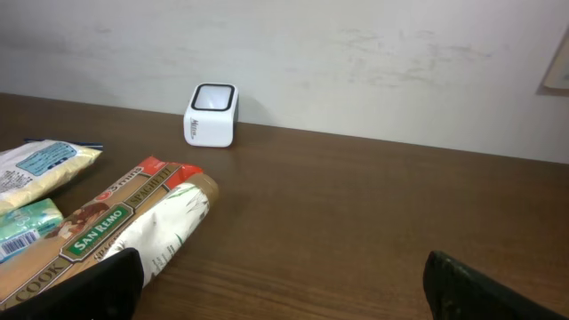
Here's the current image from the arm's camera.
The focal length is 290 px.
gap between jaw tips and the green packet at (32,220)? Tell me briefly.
approx 12.5 inches
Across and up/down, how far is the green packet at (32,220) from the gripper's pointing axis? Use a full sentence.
Move the gripper 9.9 inches to the left and 4.1 inches down.
